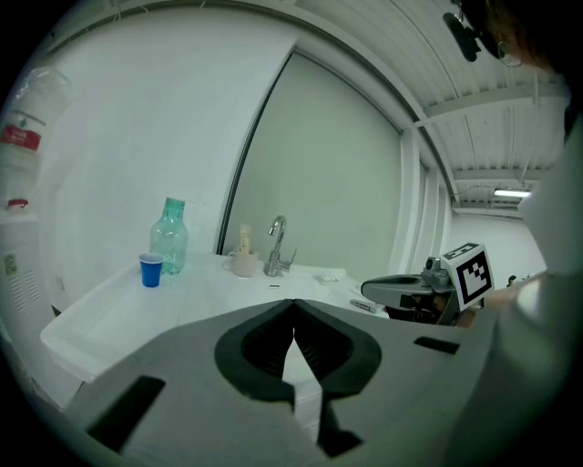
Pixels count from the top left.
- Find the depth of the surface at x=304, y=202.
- 32.5 in
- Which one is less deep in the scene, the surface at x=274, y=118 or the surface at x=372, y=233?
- the surface at x=274, y=118
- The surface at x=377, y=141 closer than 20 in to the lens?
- no
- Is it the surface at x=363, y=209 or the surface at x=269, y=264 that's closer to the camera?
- the surface at x=269, y=264
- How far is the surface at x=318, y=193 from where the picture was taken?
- 33.7 in
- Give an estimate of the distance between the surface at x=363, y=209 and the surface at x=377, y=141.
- 29.3 in
